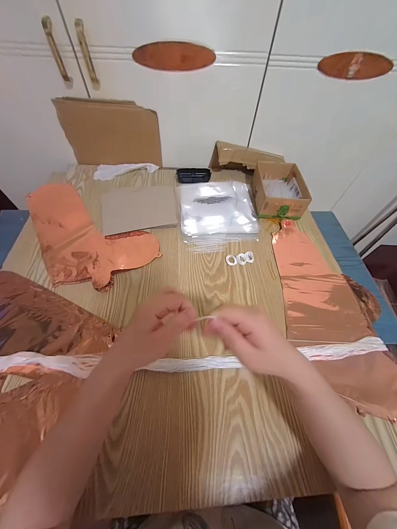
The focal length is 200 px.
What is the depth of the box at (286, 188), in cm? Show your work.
Endpoints: (252, 190), (309, 190)
Real size: about 16.8 cm
Size in pixels = 309 - 252 = 57 px
Distance = focal length * real size / size in pixels = 200 * 16.8 / 57 = 58.9 cm
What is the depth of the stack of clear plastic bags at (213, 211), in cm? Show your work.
Endpoints: (179, 215), (256, 215)
Real size: about 22.2 cm
Size in pixels = 256 - 179 = 77 px
Distance = focal length * real size / size in pixels = 200 * 22.2 / 77 = 57.7 cm
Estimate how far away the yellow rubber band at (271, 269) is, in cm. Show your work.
Endpoints: (268, 260), (275, 280)
Real size: about 5.0 cm
Size in pixels = sqrt((275 - 268)^2 + (280 - 260)^2) = 21 px
Distance = focal length * real size / size in pixels = 200 * 5.0 / 21 = 47.6 cm
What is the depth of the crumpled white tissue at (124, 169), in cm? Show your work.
Endpoints: (94, 171), (158, 169)
Real size: about 20.7 cm
Size in pixels = sqrt((158 - 94)^2 + (171 - 169)^2) = 64 px
Distance = focal length * real size / size in pixels = 200 * 20.7 / 64 = 64.7 cm
